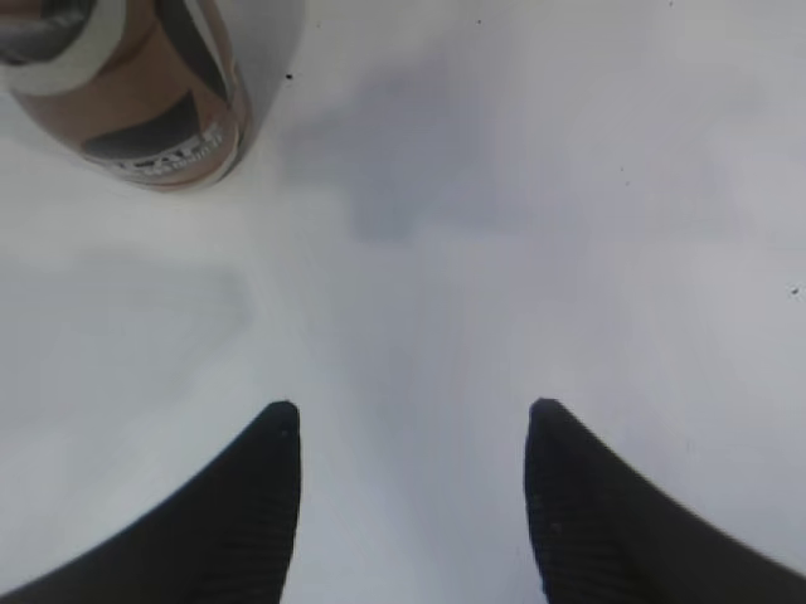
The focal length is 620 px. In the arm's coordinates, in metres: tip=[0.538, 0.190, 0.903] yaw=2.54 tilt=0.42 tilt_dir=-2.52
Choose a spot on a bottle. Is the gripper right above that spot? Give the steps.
Bottle: pixel (132, 82)
Going straight down, the gripper lands at: (363, 368)
Gap right in the image ≈ -0.060 m
Gap up in the image ≈ 0.077 m
Image right, in the arm's axes = (cos(yaw), sin(yaw)) = (cos(2.54), sin(2.54)) = (-0.824, 0.566)
Image up, in the arm's axes = (-sin(yaw), cos(yaw)) = (-0.566, -0.824)
Move = gap right × image right + gap up × image up = -0.060 × (-0.824, 0.566) + 0.077 × (-0.566, -0.824) = (0.006, -0.097) m
Goal = tip + move = (0.538, 0.190) + (0.006, -0.097) = (0.544, 0.093) m
Length of the move = √(0.006² + (-0.097)²) = 0.097 m
Lined up (within 0.02 m)? 0.097 ≥ 0.02, so no
